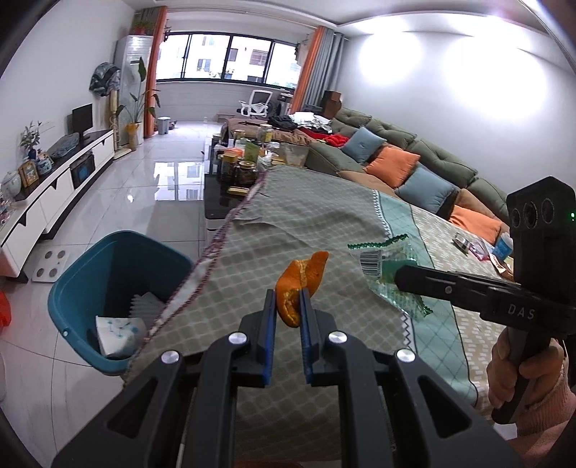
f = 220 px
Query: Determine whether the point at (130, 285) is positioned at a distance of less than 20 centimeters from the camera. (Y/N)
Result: N
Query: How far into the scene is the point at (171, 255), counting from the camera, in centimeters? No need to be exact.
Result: Approximately 28 centimeters.
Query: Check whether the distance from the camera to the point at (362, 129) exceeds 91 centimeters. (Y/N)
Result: Y
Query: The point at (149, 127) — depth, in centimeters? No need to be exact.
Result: Around 255 centimeters.
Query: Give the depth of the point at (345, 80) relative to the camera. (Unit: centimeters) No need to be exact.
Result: Close to 284 centimeters.
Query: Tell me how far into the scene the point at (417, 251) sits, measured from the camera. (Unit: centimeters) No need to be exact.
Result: Depth: 32 centimeters.
